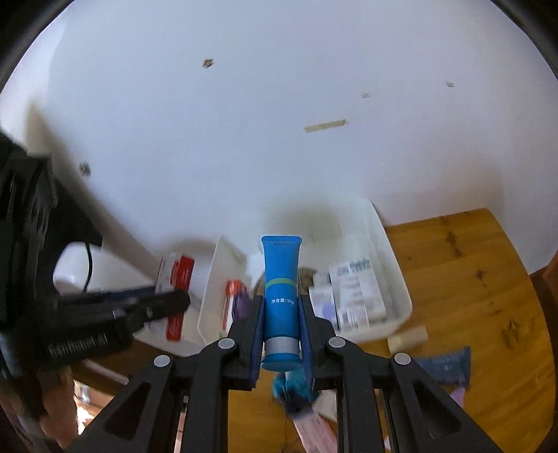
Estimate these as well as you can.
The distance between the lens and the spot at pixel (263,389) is 29 centimeters.
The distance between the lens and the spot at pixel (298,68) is 24 centimeters.
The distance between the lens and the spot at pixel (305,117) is 30 centimeters.
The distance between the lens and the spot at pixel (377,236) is 37 centimeters.
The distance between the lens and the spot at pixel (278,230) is 48 centimeters.
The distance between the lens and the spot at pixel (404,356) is 6 centimeters.
